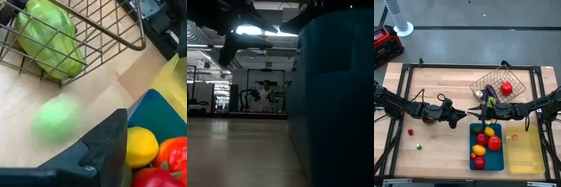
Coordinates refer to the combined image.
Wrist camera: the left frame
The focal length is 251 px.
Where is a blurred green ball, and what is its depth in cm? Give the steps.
Position in the image: (55, 120)
Opposite edges: (44, 104), (70, 138)
Span in the image = sqrt((70 - 44)^2 + (138 - 104)^2) = 43 px
Real span: about 4.9 cm
Depth = focal length * real span / span in the image = 251 * 4.9 / 43 = 28.6 cm
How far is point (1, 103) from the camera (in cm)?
25.3
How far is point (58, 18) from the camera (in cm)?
29.7
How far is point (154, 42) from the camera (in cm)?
56.4
